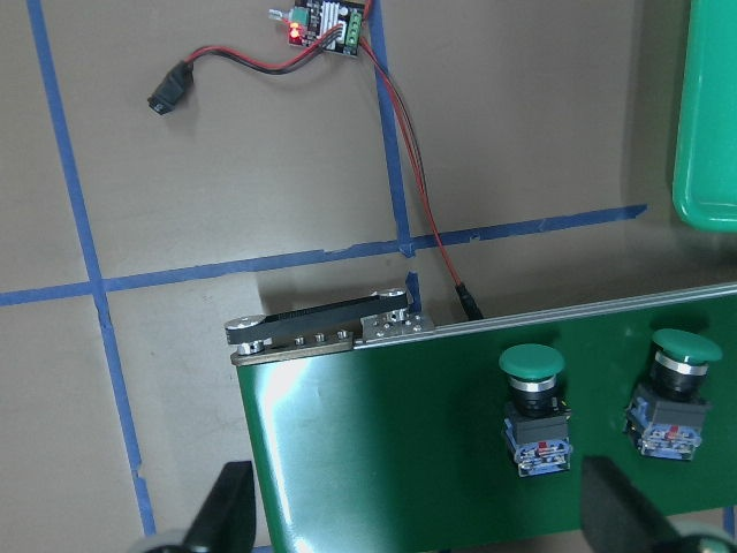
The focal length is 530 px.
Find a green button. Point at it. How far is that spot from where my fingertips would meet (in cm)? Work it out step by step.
Where the fingertips would meet: pixel (412, 470), depth ≈ 16.0 cm
Green button: pixel (527, 362), depth ≈ 32.8 cm
Ahead = object depth − fingertip depth = 32.8 − 16.0 = 16.8 cm
Right of the fingertips ≈ 8.4 cm
Down from the fingertips ≈ -0.6 cm
Distance = √(ahead² + right² + down²) = √(16.8² + 8.4² + (-0.6)²) = 18.8 cm
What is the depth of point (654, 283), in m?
0.41
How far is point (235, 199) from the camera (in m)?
0.40
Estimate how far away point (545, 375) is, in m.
0.32
